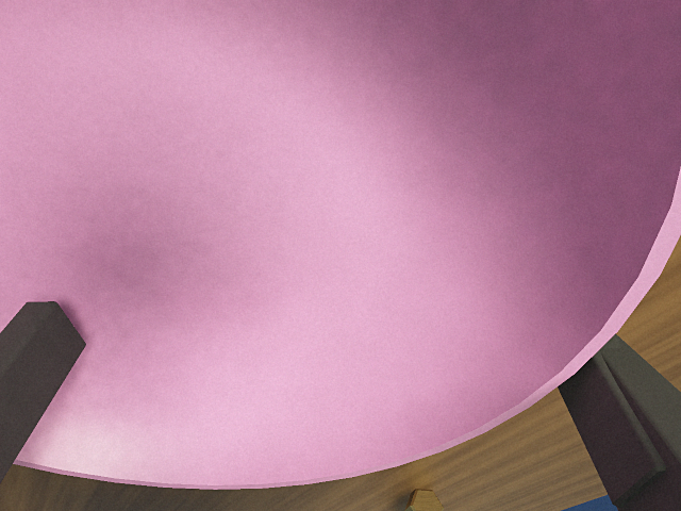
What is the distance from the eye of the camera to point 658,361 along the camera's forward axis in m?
0.127

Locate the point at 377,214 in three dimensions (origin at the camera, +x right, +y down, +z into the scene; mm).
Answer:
(8, -9, 81)

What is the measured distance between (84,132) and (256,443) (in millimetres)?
86

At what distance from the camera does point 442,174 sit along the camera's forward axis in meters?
0.071

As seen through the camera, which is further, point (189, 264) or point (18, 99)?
point (189, 264)

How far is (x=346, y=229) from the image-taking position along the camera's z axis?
0.084 m

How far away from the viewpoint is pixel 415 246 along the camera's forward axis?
0.084 meters

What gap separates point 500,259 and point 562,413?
0.109m

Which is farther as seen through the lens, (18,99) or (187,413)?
(187,413)

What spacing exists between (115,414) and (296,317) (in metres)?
0.054

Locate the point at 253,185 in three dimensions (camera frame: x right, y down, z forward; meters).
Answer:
(-0.017, -0.014, 0.076)

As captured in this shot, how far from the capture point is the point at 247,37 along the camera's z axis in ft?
0.195

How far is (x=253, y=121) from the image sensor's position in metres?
0.068

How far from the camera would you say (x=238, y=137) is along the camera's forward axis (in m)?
0.070

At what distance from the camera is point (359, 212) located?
8.1 cm

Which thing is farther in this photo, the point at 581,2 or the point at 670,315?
the point at 670,315

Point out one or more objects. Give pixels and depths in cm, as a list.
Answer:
- bowl (326, 220): 8.2 cm
